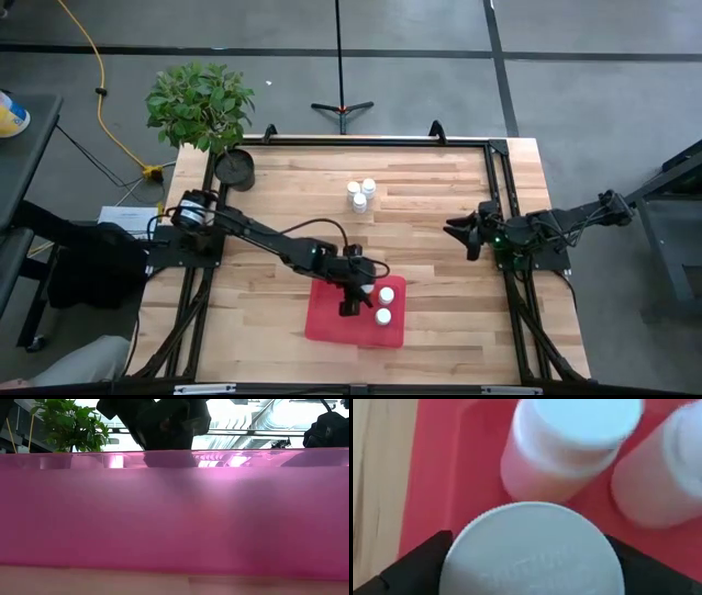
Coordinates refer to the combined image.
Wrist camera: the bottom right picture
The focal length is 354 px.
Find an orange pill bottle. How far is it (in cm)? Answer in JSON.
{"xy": [533, 590], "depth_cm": 7.9}
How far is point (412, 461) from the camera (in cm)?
17.9
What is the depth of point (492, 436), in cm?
18.7
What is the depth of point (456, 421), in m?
0.188
